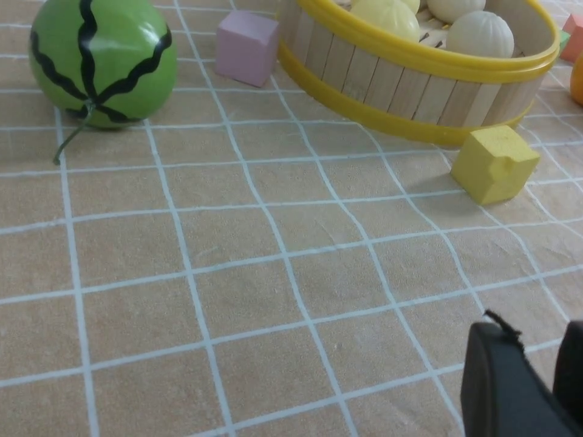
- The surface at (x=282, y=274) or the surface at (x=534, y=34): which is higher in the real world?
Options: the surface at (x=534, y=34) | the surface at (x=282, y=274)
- the surface at (x=534, y=34)
